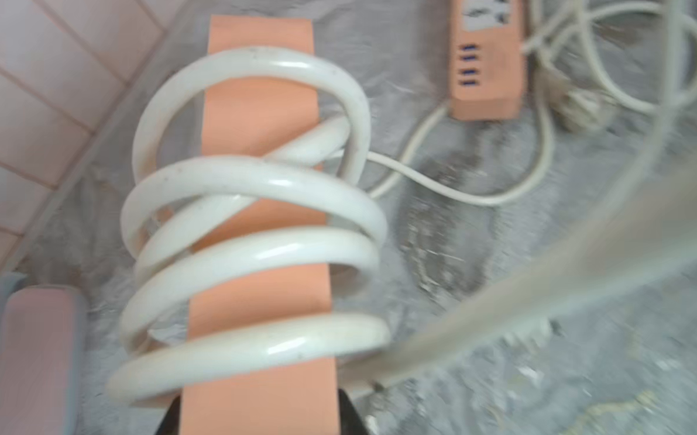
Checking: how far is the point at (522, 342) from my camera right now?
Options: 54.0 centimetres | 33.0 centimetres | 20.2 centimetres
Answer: 33.0 centimetres
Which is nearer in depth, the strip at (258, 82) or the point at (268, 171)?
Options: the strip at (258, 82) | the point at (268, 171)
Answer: the point at (268, 171)
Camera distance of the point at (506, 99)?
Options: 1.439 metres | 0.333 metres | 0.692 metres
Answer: 0.333 metres
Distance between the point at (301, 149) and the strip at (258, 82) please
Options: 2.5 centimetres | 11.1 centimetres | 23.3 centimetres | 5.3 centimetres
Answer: 2.5 centimetres
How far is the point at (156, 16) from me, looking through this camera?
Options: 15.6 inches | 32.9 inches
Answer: 15.6 inches
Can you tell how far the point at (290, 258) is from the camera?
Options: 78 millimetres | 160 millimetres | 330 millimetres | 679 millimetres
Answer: 78 millimetres
